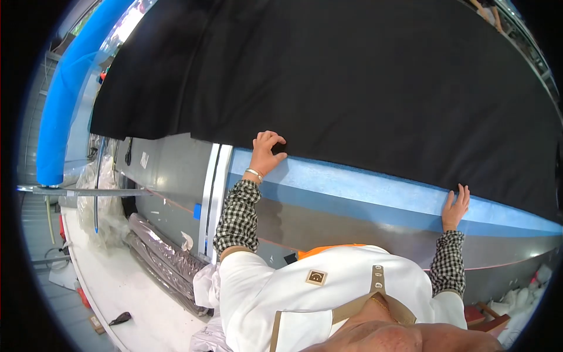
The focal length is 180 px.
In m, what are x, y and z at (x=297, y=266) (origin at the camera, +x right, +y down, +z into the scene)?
(0.005, 0.158, 0.280)

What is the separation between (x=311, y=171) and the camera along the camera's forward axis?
1.784ft

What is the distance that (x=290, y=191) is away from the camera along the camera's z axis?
0.56m

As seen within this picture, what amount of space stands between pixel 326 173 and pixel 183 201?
567 mm

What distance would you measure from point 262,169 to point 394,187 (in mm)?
392

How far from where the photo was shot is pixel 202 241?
1.931 ft

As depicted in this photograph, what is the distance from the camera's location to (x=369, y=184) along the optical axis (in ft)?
1.65

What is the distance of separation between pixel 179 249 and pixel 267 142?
1.69m

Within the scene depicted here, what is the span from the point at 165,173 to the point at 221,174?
0.35 metres

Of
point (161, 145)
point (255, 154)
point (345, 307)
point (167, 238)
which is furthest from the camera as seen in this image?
point (167, 238)

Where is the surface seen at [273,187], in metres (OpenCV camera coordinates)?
(-0.067, 0.044, 0.567)

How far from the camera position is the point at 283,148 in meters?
0.56

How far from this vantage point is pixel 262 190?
575 millimetres

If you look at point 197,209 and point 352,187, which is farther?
point 197,209

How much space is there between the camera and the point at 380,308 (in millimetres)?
166

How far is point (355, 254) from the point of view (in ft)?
0.96

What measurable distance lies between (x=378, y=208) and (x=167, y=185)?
2.761ft

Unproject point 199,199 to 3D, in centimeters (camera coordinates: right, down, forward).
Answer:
(-35.9, 9.6, 60.6)

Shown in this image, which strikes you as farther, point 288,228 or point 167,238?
point 167,238

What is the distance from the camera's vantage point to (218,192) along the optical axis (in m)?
0.58

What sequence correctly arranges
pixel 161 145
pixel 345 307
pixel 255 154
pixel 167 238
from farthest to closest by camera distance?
pixel 167 238, pixel 161 145, pixel 255 154, pixel 345 307

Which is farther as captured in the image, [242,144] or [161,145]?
[161,145]

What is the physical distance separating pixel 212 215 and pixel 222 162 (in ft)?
0.64
